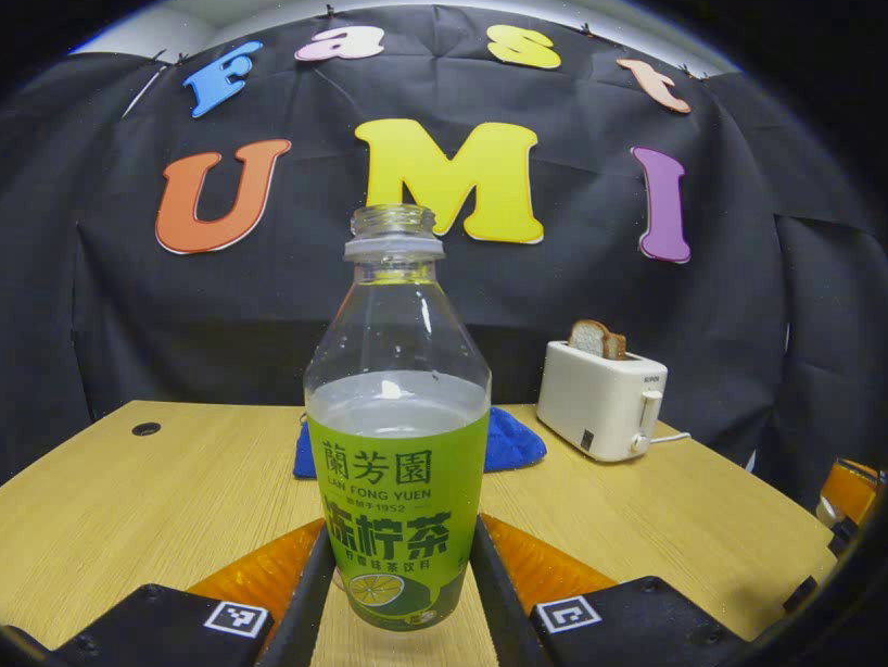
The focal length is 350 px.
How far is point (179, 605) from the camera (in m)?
0.061
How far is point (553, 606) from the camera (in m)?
0.065
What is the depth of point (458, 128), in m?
0.449
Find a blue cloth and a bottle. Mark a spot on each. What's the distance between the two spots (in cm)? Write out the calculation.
Blue cloth: pixel (515, 449), depth ≈ 41.6 cm
Bottle: pixel (400, 370), depth ≈ 9.2 cm
Gap in the image plane ≈ 18.1 cm
Depth gap = 41.6 − 9.2 = 32.4 cm
Distance = √(gap in the image plane² + depth gap²) = √(18.1² + 32.4²) = 37.1 cm
